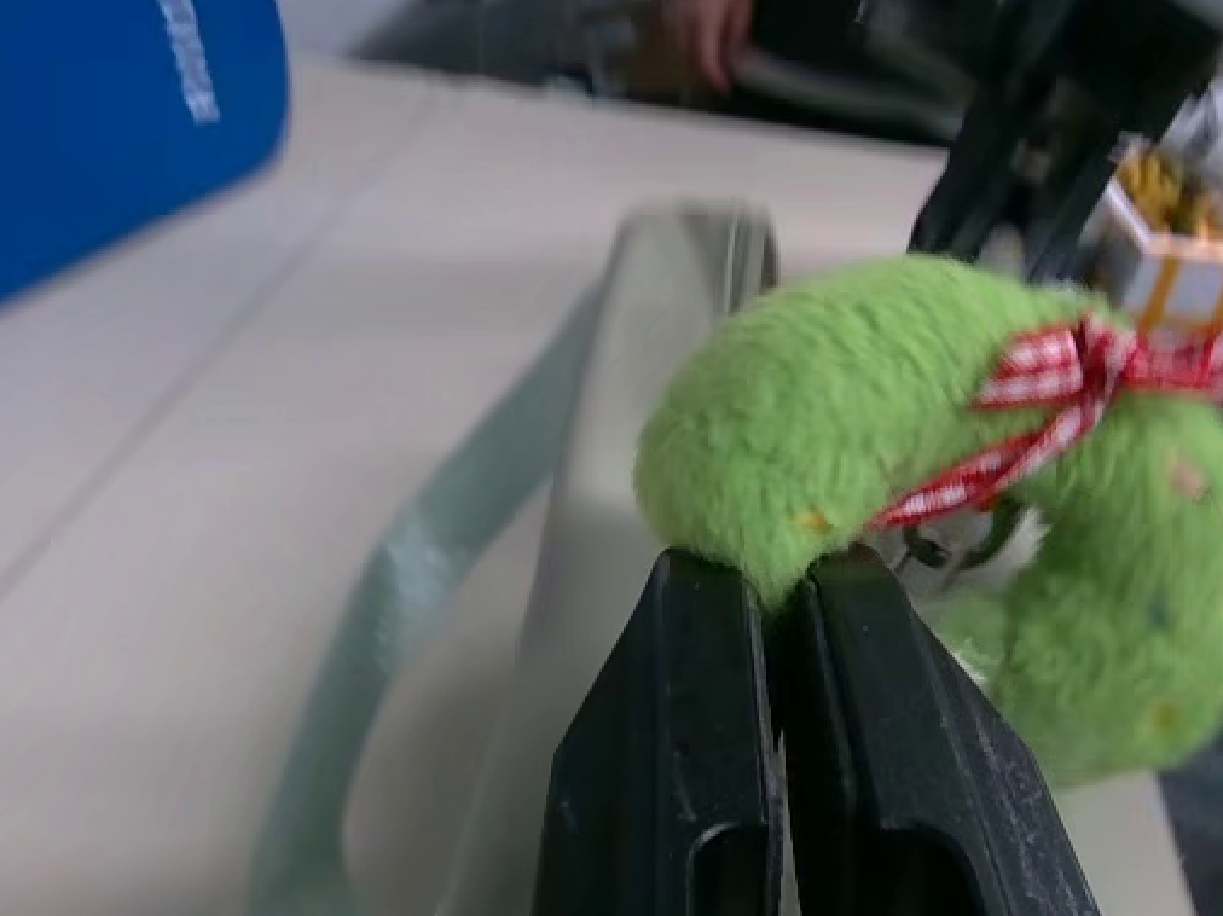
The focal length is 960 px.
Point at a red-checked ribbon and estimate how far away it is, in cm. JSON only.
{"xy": [1033, 399], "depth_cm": 9.6}
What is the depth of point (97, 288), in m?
0.435
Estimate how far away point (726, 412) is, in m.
0.085
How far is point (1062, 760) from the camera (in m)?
0.111
